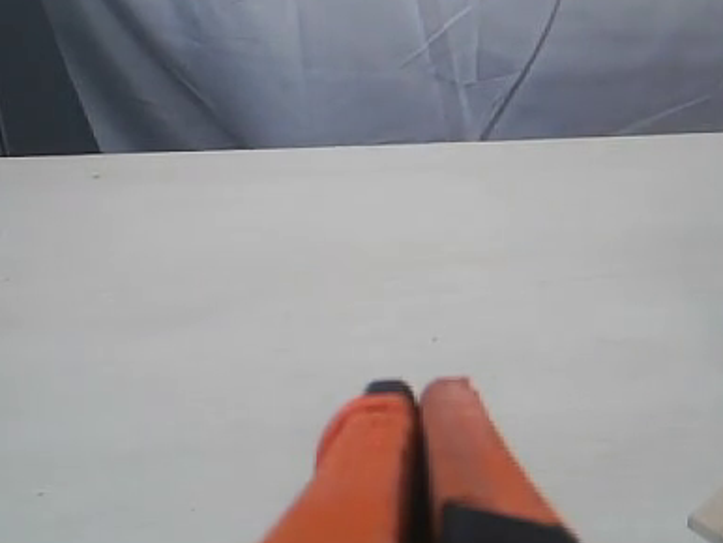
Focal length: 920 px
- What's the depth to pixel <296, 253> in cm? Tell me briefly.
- Estimated at 56.4 centimetres.
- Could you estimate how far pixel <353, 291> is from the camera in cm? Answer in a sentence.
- It's roughly 52.6 centimetres from the lens.
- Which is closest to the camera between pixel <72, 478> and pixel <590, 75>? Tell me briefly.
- pixel <72, 478>
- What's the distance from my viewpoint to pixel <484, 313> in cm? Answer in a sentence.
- I'd estimate 49.9 centimetres.
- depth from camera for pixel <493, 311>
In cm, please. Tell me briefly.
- 50.1 centimetres from the camera.
